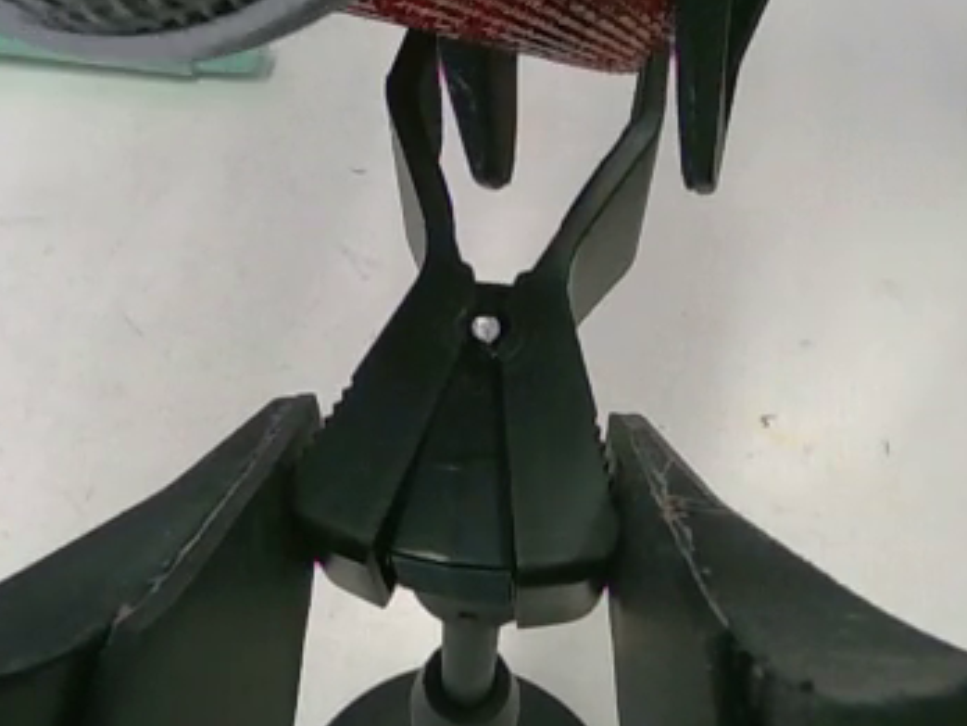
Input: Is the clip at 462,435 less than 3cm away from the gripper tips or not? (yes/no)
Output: Yes
